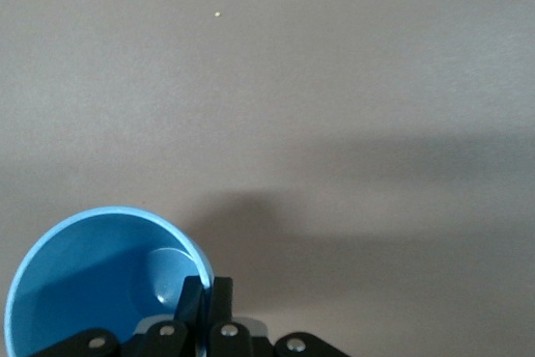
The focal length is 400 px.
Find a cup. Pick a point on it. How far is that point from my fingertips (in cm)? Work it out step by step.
Where the fingertips would meet: pixel (208, 317), depth ≈ 16.4 cm
Cup: pixel (96, 281), depth ≈ 19.1 cm
Ahead = object depth - fingertip depth = 19.1 - 16.4 = 2.7 cm
Right of the fingertips ≈ -5.5 cm
Down from the fingertips ≈ -0.7 cm
Total distance = √(ahead² + right² + down²) = √(2.7² + (-5.5)² + (-0.7)²) = 6.2 cm
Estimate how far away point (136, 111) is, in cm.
26.9
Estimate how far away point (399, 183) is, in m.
0.255
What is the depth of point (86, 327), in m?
0.183
